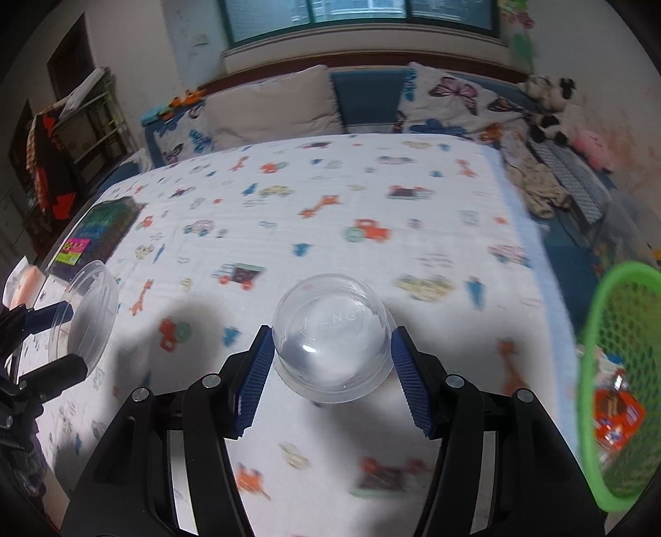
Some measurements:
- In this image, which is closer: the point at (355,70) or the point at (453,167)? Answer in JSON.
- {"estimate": "point at (453,167)"}
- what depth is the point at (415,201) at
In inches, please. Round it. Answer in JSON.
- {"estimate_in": 11}
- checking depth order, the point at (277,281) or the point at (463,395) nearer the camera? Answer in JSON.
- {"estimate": "point at (463,395)"}
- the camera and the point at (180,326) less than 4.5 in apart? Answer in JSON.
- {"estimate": false}
